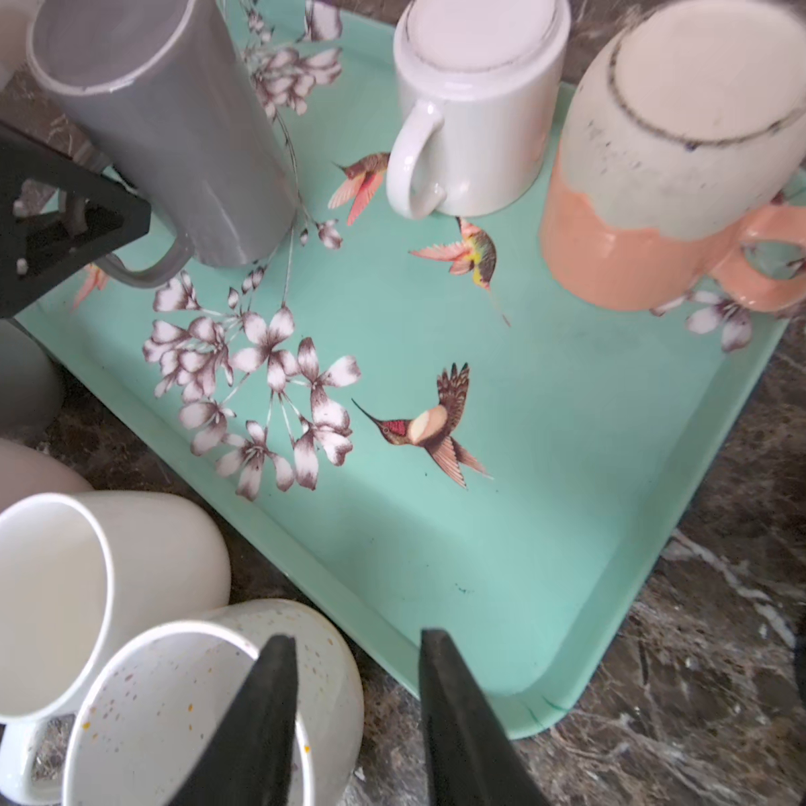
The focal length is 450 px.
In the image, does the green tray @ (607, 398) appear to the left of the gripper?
No
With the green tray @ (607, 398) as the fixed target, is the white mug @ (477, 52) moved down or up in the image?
Down
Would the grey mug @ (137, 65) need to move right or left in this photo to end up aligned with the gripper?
Right
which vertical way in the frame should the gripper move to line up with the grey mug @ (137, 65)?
Up
